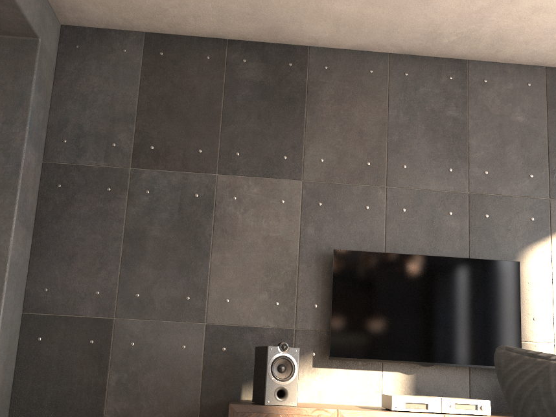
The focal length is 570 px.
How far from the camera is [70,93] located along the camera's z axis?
13.3 ft

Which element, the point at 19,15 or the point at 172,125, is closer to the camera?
the point at 19,15

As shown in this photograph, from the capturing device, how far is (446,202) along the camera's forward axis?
157 inches

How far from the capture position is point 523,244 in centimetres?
394

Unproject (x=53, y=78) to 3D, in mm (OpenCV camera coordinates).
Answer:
(-1545, -892, 4071)

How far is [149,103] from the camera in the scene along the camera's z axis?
160 inches

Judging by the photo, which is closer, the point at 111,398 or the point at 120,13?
the point at 111,398

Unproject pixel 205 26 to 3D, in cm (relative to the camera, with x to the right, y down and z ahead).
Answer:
(-50, -125, 411)

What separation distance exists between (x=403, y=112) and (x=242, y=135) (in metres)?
1.16

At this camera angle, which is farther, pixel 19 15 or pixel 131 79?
pixel 131 79

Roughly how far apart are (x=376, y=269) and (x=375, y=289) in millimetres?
134

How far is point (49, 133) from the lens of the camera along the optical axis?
396cm

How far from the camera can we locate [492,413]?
3.47 metres

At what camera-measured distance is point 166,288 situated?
3.72 m

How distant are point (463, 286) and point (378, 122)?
1.29 m

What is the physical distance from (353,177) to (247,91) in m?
0.96

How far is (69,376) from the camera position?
3.53 m

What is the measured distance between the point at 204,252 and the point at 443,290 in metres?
1.60

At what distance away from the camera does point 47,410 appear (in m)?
3.47

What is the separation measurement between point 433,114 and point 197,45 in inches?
69.1

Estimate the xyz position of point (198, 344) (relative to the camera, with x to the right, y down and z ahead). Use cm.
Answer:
(-51, 88, 363)
